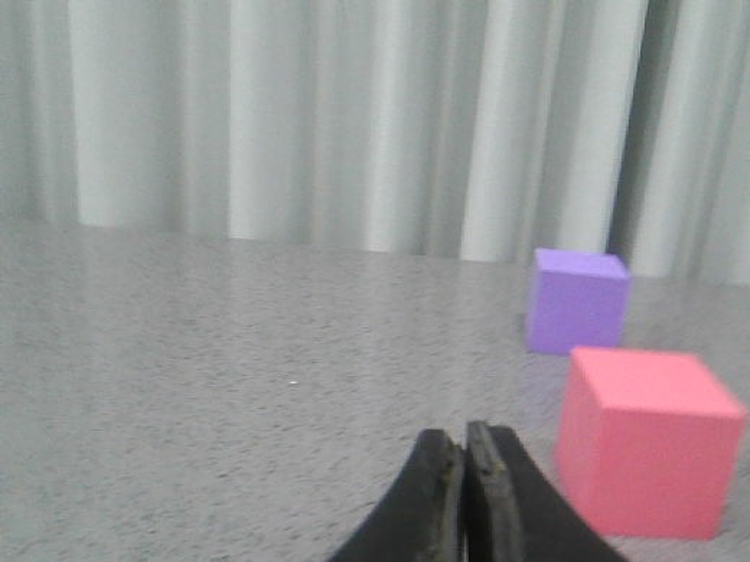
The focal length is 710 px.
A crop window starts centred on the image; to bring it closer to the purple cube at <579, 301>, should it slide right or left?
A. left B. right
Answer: B.
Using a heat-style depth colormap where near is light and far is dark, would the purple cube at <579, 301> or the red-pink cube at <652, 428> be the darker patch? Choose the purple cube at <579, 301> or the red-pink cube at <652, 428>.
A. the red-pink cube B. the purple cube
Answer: B.
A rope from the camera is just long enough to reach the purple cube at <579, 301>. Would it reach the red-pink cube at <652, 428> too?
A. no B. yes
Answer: B.
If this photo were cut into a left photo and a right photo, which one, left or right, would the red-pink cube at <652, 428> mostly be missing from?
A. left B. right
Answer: A.
